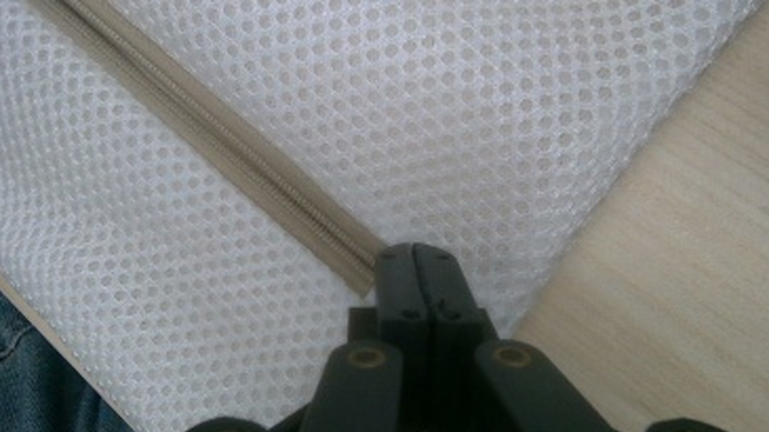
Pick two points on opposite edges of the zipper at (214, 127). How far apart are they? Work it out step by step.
Actual size ≈ 1.3 cm
Edges: (197, 148), (230, 110)
Size in pixels = √((230 - 197)² + (148 - 110)²) = 50 px
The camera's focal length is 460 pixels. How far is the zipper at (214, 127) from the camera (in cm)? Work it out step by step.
Distance from the camera = focal length × actual size / size in pixels = 460 × 1.3 / 50 = 12.0 cm
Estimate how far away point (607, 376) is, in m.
0.106
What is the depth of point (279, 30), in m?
0.115
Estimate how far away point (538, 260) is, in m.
0.107
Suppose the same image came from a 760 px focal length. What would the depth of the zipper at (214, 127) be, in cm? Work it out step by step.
Distance from the camera = focal length × actual size / size in pixels = 760 × 1.3 / 50 = 19.8 cm
